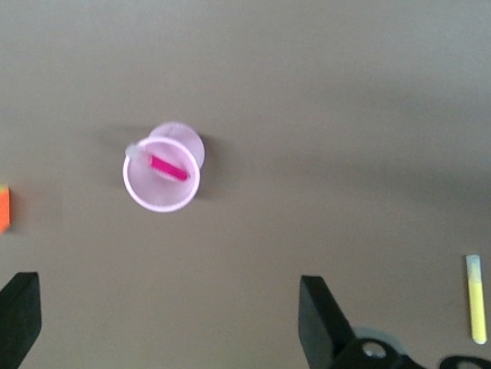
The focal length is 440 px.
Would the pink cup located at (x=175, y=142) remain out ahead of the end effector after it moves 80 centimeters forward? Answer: no
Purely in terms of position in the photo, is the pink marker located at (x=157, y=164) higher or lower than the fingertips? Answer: higher
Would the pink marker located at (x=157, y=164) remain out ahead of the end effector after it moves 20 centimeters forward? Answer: yes
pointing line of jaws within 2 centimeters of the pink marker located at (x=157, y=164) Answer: no
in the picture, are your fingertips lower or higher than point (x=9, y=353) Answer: higher
